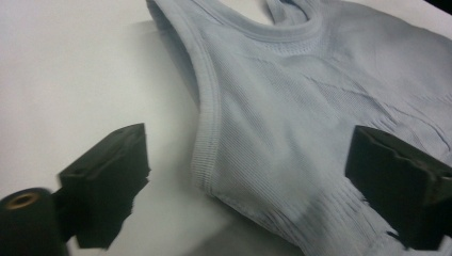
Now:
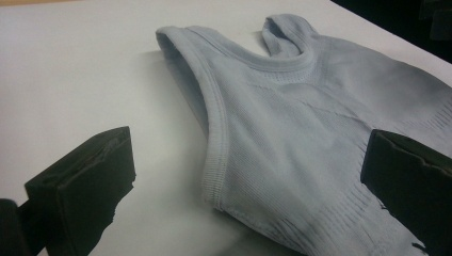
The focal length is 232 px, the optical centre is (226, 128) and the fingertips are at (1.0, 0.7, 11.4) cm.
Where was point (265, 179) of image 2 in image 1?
[258, 165]
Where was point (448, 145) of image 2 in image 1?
out of view
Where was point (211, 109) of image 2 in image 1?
[203, 86]
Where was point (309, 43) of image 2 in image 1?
[318, 8]
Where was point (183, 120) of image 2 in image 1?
[177, 97]
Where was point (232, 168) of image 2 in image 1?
[223, 152]
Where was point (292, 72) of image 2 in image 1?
[297, 42]
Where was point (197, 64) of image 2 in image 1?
[188, 35]
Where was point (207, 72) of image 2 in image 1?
[199, 43]
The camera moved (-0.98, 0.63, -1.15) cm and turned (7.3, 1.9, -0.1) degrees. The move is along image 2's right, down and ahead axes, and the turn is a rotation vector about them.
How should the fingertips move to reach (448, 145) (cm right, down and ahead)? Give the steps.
Same point in image 1: out of view, so can't triangulate
Depth by eye ≈ 22.8 cm
Right of the camera ≈ 22.0 cm
Down from the camera ≈ 1.7 cm
From the fingertips = (right, down, depth) - fingertips = (22.0, 1.7, 22.8) - (1.0, 0.7, 11.4) = (21.0, 1.0, 11.4) cm
If I closed now, would that point be between the fingertips? no
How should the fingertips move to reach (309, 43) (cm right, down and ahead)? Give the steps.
Same point in image 1: (318, 8)
Lens distortion: small
With the camera's turn undone = (318, 8) rotated by (-7.3, -1.9, 0.1) degrees = (305, 45)
Disparity in x = 305 - 309 = -4 px, too small to triangulate
Depth by eye ≈ 29.2 cm
Right of the camera ≈ 10.6 cm
Down from the camera ≈ -10.8 cm
From the fingertips = (right, down, depth) - fingertips = (10.6, -10.8, 29.2) - (1.0, 0.7, 11.4) = (9.6, -11.5, 17.8) cm
If I closed now, would that point be between the fingertips? no
